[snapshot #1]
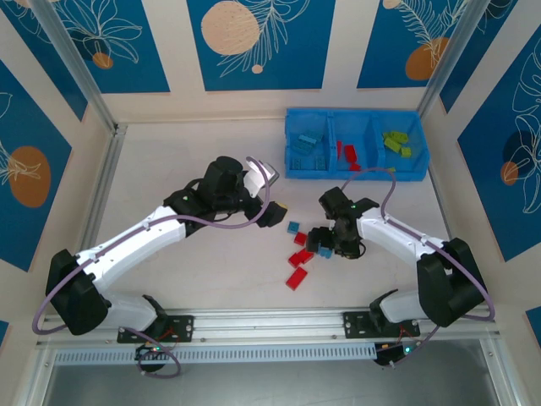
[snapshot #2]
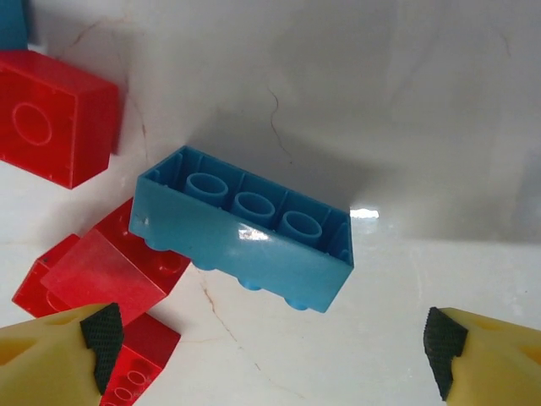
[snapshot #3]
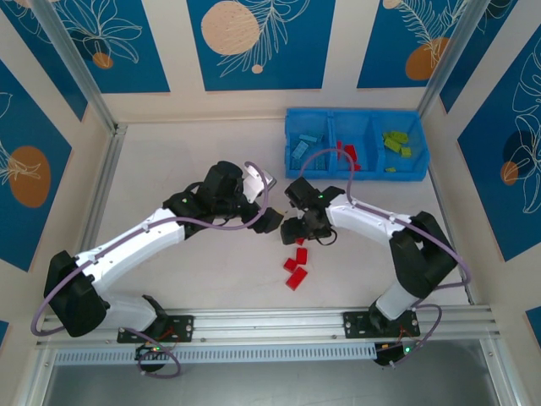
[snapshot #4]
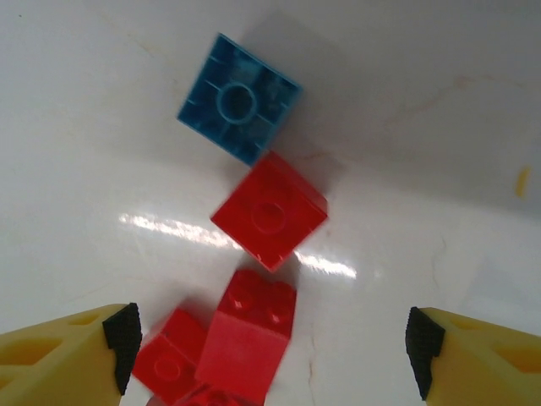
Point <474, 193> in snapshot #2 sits 10 centimetres from the camera.
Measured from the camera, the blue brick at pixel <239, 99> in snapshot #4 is 11 centimetres away.
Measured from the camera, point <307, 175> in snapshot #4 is 14 centimetres away.
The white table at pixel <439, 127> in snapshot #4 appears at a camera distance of 12 centimetres.
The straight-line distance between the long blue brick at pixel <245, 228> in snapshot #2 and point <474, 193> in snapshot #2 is 7 centimetres.
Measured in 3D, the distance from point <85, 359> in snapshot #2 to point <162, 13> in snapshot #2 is 10 centimetres.
